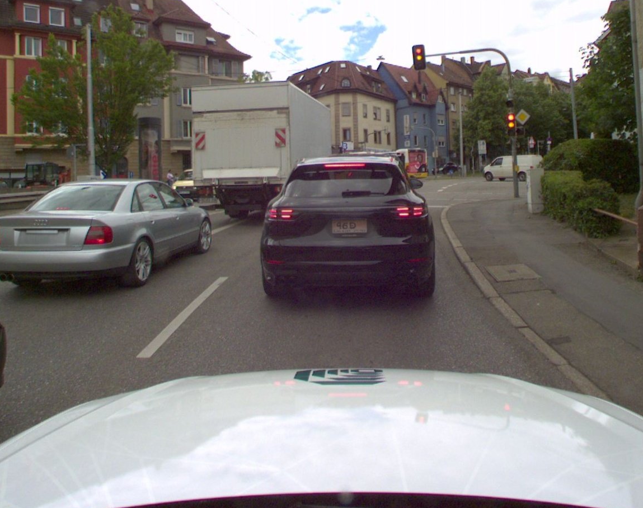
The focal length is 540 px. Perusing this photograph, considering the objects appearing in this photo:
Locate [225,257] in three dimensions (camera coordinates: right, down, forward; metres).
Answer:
(-1.57, 0.02, 9.03)

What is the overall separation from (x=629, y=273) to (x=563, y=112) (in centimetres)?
7811

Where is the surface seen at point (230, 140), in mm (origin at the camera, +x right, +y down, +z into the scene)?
(-2284, -2812, 13296)

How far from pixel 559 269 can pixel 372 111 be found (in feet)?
219

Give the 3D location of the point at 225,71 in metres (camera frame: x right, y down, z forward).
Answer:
(-10.92, -20.45, 59.41)

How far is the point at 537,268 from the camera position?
281 inches

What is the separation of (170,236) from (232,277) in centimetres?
118

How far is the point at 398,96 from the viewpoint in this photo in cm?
7603

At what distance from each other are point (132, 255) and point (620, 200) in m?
7.72

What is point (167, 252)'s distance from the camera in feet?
26.2

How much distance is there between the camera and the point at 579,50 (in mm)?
15171

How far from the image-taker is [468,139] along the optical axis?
63.0 metres

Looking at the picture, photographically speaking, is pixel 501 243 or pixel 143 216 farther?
pixel 501 243

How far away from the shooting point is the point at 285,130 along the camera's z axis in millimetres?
13012

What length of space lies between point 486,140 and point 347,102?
17.9 meters

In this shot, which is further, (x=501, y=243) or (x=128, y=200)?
(x=501, y=243)

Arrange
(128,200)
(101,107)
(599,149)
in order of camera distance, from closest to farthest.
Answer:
(128,200) → (599,149) → (101,107)

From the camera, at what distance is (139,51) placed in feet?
88.7

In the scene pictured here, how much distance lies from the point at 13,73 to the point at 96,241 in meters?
46.5

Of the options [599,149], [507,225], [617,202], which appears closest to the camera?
[617,202]

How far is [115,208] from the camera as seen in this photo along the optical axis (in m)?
6.86

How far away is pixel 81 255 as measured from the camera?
6.34m

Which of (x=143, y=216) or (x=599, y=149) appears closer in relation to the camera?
(x=143, y=216)
